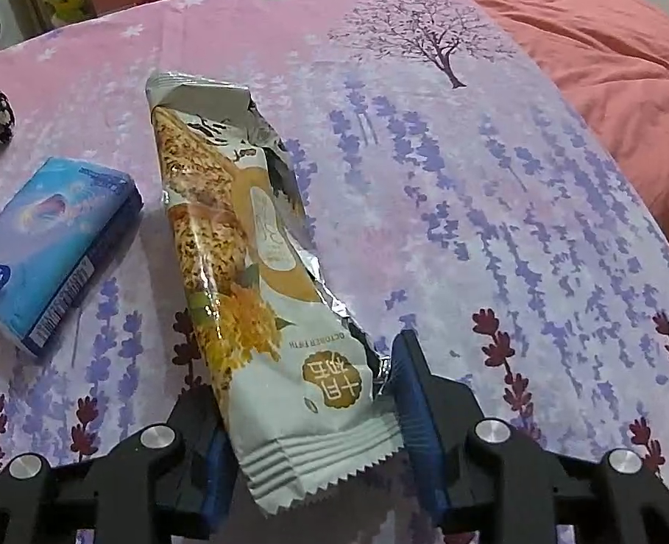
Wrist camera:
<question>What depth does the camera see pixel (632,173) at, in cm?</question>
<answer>In this image, the depth of pixel (632,173) is roughly 51.5 centimeters.</answer>
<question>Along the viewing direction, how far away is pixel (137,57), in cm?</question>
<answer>From the lens, pixel (137,57) is about 24.2 centimeters away.</answer>
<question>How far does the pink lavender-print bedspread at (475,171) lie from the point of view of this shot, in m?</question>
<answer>The estimated depth of the pink lavender-print bedspread at (475,171) from the camera is 0.169 meters.</answer>
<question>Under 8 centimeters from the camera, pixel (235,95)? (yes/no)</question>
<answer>No.</answer>
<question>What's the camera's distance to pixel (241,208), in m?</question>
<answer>In camera coordinates, pixel (241,208) has a depth of 0.115 meters.</answer>
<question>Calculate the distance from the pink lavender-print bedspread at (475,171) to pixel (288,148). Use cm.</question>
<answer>Measured in 3D, the distance from the pink lavender-print bedspread at (475,171) to pixel (288,148) is 7.6 centimeters.</answer>
